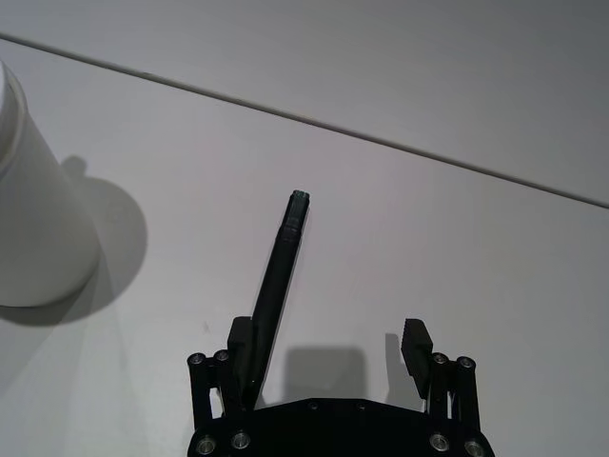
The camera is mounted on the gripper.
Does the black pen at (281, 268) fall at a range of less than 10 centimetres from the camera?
No
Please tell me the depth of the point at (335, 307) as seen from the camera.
About 23.5 centimetres.
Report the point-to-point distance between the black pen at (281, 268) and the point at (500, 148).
I'd say 21.9 centimetres.
